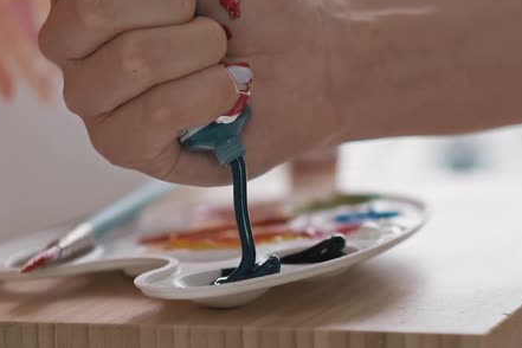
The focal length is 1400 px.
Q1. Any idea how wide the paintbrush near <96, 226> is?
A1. I'd put it at 1.1 centimetres.

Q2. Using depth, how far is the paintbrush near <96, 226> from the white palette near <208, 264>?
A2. Somewhere around 11.4 centimetres.

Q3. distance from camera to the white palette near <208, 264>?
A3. The depth is 59.7 centimetres.

